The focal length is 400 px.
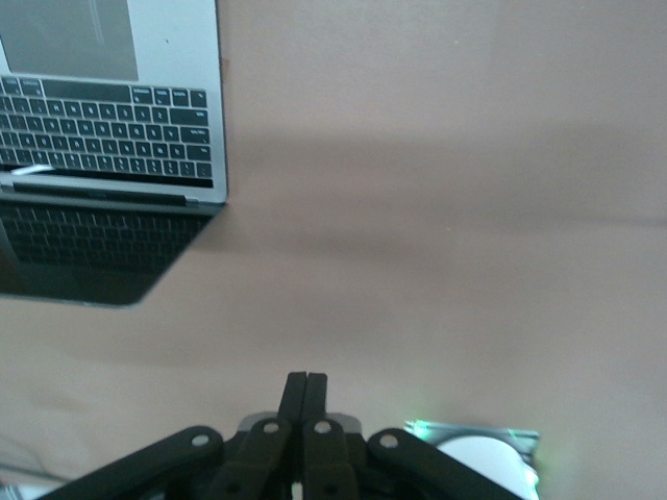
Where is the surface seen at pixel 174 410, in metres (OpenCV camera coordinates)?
(-0.251, 0.248, 0.623)

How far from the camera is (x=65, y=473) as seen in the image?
28.13 inches

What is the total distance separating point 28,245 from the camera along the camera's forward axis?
1.175 feet

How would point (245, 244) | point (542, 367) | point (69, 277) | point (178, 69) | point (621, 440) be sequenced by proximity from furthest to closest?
point (621, 440) > point (542, 367) > point (245, 244) > point (178, 69) > point (69, 277)

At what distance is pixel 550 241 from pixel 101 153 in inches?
20.25

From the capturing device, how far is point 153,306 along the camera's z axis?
0.538 metres

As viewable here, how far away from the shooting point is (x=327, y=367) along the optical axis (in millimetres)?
562

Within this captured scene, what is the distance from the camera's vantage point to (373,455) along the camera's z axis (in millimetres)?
106

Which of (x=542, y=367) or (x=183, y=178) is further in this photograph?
(x=542, y=367)

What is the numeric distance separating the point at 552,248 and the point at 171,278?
0.466 metres

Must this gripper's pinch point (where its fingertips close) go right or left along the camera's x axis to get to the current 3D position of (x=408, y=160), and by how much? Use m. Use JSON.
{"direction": "right", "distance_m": 0.087}

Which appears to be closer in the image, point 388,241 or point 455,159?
point 455,159

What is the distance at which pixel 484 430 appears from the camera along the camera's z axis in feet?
1.951

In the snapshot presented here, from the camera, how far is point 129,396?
615mm

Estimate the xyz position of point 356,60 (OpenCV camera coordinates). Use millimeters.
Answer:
(20, -186, 391)

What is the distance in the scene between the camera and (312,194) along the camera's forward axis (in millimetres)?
454

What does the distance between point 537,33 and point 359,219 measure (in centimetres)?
24.8

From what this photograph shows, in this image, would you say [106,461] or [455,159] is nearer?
[455,159]

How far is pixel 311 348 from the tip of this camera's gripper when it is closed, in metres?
0.393

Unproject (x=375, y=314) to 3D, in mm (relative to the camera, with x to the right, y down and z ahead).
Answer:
(51, 80, 518)

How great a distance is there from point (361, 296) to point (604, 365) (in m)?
0.339

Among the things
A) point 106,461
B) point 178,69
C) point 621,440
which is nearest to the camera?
point 178,69

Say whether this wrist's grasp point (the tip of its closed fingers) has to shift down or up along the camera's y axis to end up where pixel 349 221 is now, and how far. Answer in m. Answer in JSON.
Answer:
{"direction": "up", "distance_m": 0.095}

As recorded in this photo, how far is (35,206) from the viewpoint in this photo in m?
0.445

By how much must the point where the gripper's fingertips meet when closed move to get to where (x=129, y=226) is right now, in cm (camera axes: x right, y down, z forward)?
(-19.7, -8.5, 24.0)

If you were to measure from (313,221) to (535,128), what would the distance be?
25.3 cm

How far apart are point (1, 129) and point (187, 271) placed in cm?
24.9
